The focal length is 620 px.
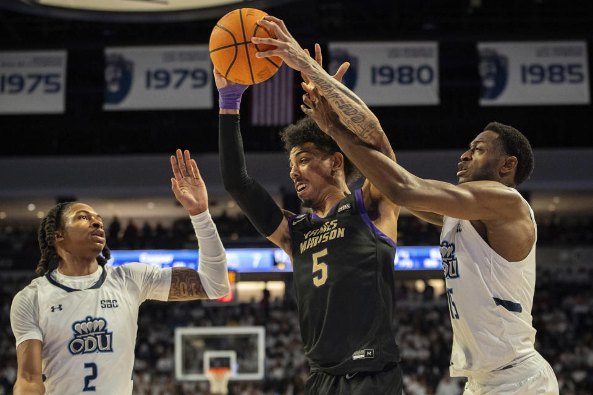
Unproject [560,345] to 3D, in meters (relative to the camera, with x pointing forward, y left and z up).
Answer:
(16.45, -6.97, -3.91)

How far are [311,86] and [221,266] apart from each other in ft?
4.46

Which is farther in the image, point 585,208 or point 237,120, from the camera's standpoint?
point 585,208

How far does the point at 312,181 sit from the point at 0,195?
57.4ft

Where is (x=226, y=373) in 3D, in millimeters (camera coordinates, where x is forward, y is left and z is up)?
(10906, 1227, -3087)

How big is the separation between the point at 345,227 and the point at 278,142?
588 inches

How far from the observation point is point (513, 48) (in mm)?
12758

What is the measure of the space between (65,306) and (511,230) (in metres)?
2.61

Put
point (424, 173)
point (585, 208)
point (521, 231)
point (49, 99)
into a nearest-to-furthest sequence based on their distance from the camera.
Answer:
1. point (521, 231)
2. point (49, 99)
3. point (424, 173)
4. point (585, 208)

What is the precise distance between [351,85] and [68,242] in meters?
9.61

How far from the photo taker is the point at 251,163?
18.1 meters

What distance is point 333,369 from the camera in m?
3.14

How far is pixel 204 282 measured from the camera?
13.4 feet

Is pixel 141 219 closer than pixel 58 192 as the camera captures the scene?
No

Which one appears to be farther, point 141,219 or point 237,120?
point 141,219

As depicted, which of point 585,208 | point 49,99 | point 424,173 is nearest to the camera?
point 49,99

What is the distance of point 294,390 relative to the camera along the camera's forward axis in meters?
14.3

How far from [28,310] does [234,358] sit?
337 inches

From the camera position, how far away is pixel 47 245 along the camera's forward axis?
13.4 ft

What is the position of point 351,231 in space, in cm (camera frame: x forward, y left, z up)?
(337, -30, -18)

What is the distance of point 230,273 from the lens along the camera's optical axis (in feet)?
42.7

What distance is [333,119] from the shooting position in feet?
11.0

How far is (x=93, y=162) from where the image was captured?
18.7 m
